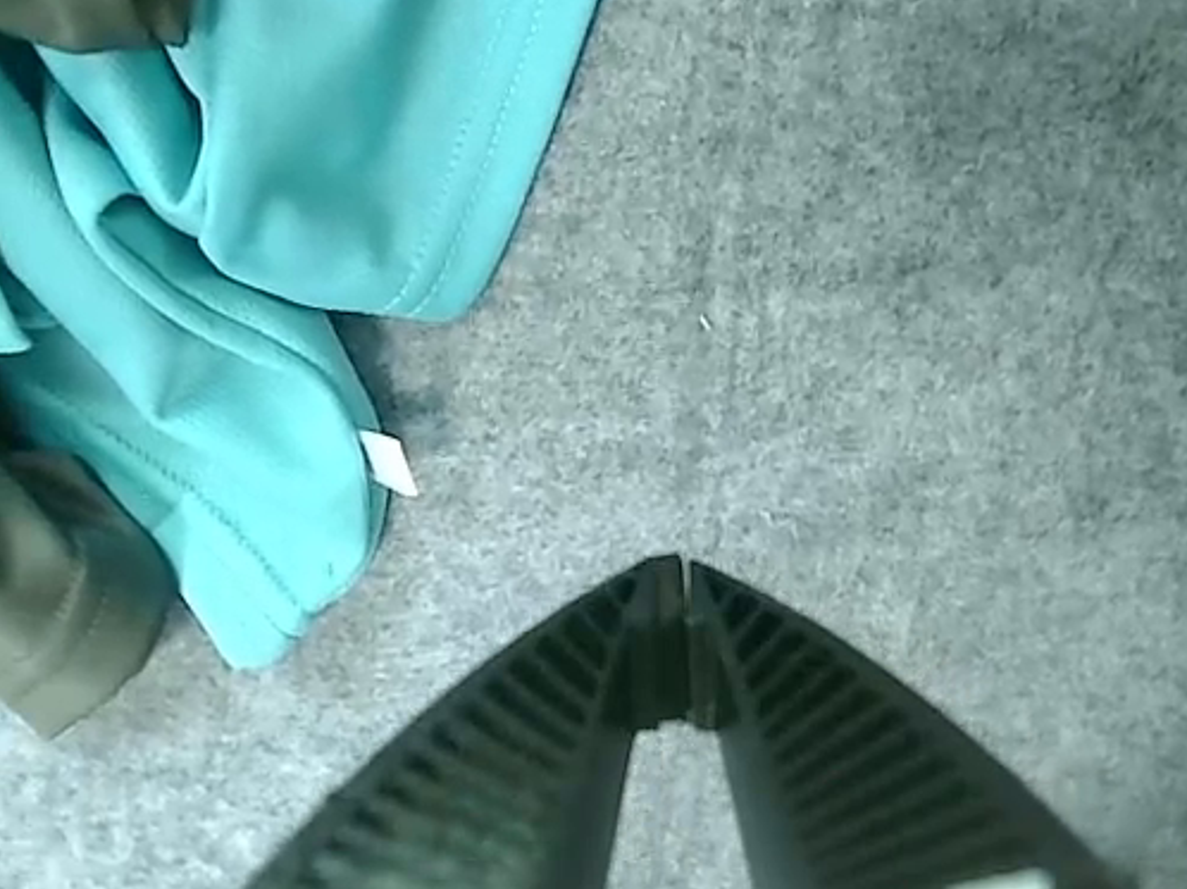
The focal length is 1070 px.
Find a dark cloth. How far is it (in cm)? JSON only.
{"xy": [60, 594], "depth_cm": 21.3}
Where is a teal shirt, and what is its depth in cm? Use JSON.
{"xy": [349, 96], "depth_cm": 19.6}
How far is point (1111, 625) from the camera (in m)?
0.234
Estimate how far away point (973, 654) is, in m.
0.237
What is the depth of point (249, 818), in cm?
25.8
